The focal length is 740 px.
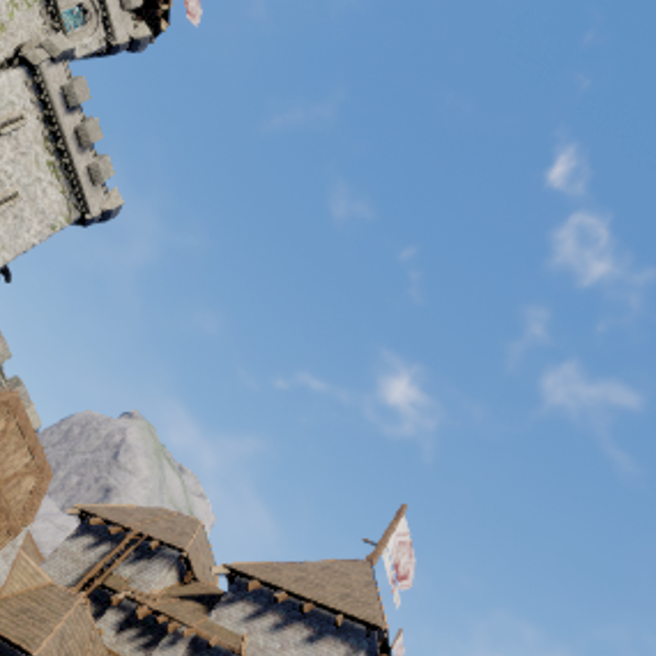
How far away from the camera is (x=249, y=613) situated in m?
28.3

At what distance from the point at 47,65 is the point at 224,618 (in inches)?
1274

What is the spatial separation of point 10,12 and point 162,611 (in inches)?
1408

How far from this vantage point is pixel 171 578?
30.7 metres

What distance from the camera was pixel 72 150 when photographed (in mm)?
43777

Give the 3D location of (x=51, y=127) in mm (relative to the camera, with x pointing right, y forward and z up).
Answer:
(-16691, 42294, 12146)

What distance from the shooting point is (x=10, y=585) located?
76.4 ft

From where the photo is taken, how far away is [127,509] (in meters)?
34.8

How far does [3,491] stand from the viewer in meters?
18.7

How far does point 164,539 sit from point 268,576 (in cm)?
514

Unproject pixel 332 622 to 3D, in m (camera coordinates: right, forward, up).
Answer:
(0.01, 27.68, -10.87)

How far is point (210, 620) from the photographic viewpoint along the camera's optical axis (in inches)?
1110

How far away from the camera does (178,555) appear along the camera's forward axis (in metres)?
31.0

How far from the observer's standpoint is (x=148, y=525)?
1299 inches

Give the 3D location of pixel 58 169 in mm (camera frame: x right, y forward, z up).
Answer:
(-16721, 43522, 9885)
